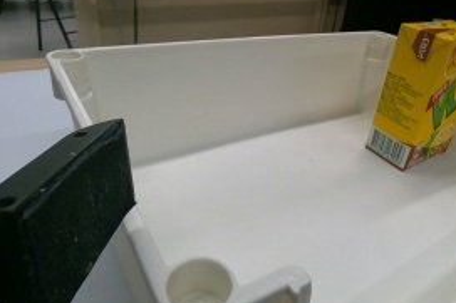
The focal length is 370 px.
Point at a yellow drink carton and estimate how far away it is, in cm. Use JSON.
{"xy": [441, 47], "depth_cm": 24.6}
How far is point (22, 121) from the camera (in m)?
0.304
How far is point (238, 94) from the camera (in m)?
0.288
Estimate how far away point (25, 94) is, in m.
0.344
